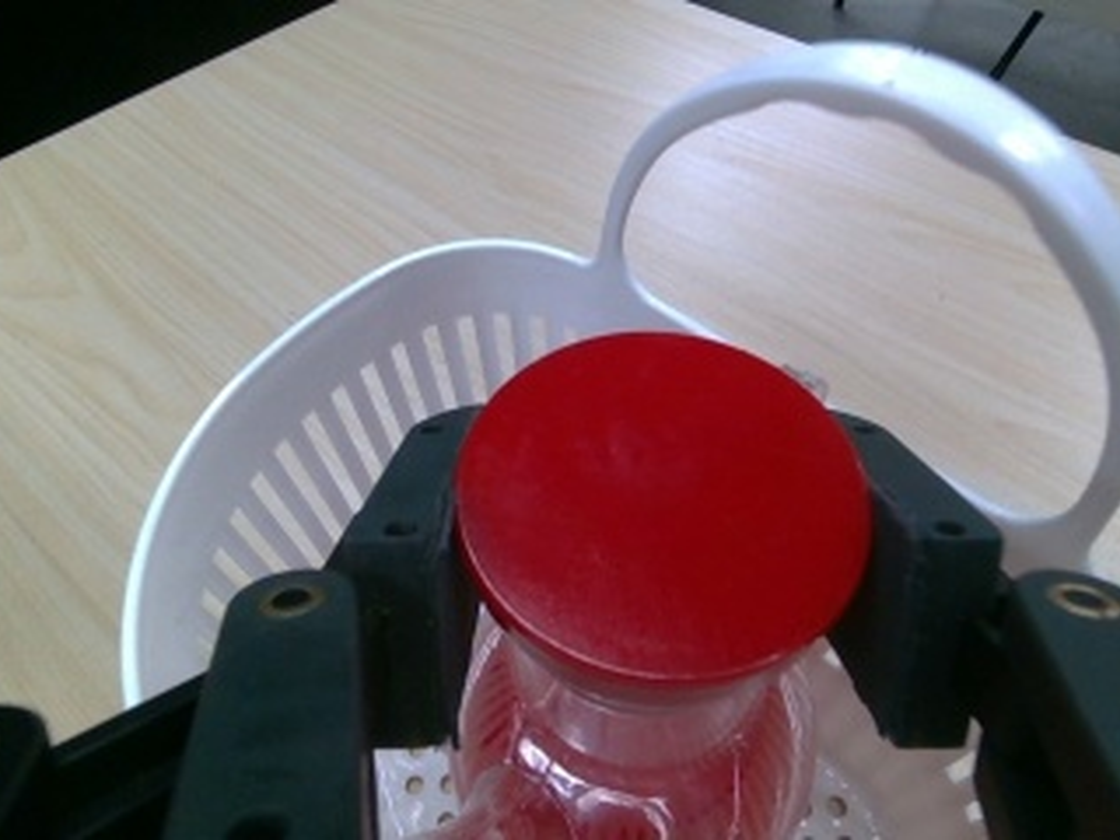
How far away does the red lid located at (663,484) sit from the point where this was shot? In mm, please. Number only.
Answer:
71
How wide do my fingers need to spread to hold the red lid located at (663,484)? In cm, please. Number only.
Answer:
3.8
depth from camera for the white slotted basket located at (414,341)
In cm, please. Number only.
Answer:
16.5
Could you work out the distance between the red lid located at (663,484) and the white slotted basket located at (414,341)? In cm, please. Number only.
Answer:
10.6
